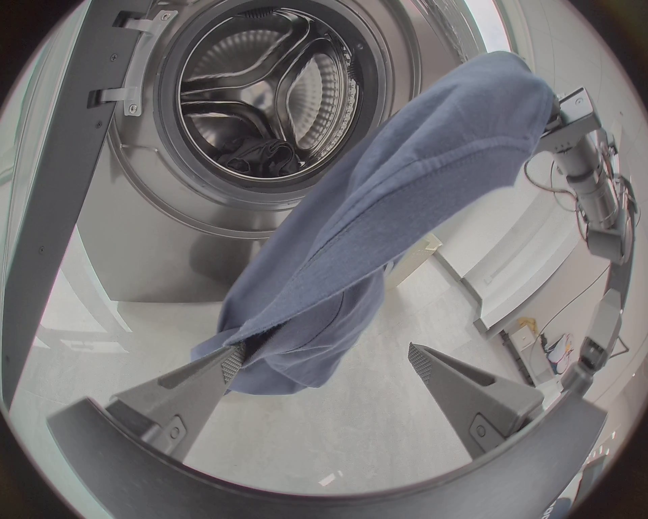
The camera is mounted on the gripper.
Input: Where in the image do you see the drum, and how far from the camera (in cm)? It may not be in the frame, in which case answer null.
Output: (260, 155), 30 centimeters
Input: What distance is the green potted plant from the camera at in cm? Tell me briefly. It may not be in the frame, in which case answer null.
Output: null
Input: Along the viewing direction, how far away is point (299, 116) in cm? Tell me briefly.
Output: Estimated at 41 centimeters.
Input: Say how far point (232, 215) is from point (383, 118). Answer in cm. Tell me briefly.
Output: approx 30 centimeters
